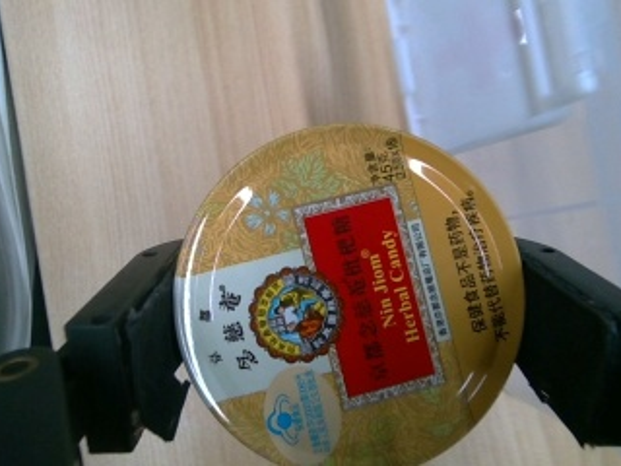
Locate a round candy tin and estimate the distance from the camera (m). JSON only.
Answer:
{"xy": [348, 296], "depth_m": 0.077}

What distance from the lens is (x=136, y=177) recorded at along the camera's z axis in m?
0.189

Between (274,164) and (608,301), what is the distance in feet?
0.195

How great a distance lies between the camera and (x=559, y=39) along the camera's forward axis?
11.4 centimetres

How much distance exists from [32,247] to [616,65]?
0.303 m

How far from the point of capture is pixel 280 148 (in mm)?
78

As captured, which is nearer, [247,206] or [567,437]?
[247,206]

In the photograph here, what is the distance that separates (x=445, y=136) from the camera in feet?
0.476

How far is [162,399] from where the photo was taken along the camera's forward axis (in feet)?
0.247

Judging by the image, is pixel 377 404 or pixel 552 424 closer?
pixel 377 404

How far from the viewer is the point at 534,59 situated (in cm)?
12.2

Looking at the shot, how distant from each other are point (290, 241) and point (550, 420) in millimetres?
202

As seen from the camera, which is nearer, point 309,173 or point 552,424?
point 309,173

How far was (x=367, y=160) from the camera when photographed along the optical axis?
7.8 centimetres

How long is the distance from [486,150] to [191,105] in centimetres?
14.6

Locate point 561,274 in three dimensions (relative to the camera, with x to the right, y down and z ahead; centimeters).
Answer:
(4.5, 0.7, 7.5)

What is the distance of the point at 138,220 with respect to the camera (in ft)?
0.617

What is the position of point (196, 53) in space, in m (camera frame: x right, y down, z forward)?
(-0.053, -0.084, 0.196)
